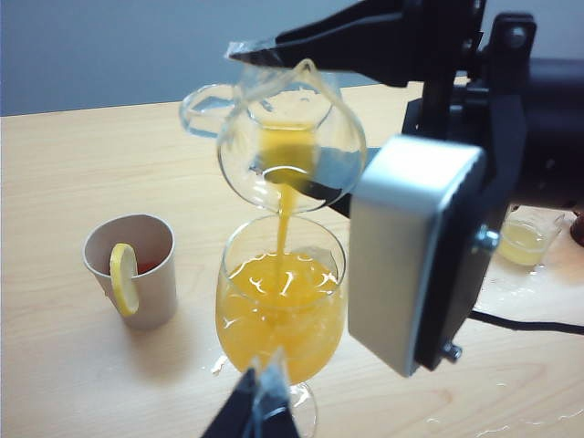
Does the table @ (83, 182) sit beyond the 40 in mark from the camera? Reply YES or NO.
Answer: NO.
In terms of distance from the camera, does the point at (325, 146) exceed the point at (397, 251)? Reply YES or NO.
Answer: YES.
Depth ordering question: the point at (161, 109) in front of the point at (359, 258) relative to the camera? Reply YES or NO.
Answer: NO.
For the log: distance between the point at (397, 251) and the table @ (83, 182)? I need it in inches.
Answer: 21.2
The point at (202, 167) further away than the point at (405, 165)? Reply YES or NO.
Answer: YES.
